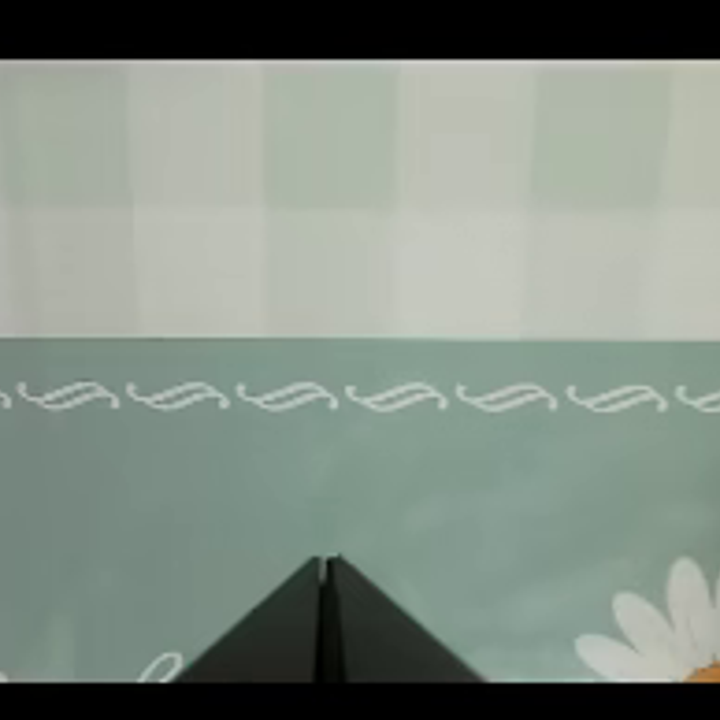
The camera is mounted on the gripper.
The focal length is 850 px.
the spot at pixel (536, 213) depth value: 11.2in
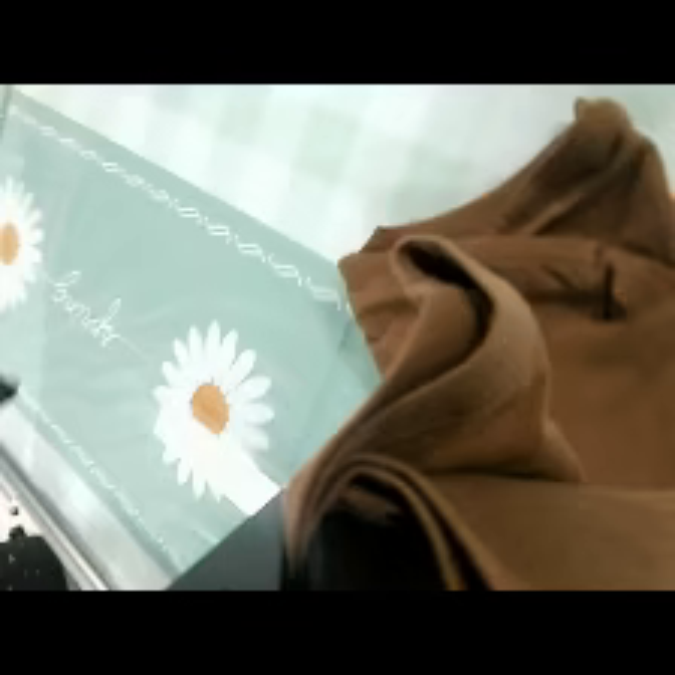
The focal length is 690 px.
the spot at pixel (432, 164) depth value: 15.4in
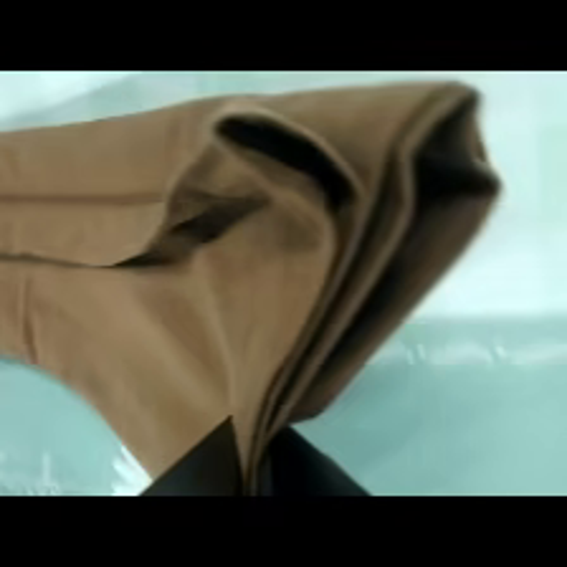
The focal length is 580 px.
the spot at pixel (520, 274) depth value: 10.1in
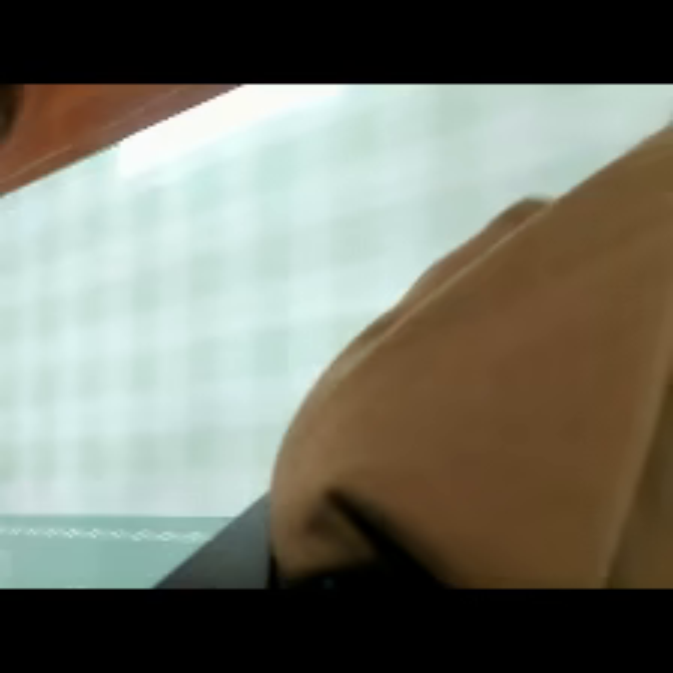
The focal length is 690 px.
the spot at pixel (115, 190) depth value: 28.4in
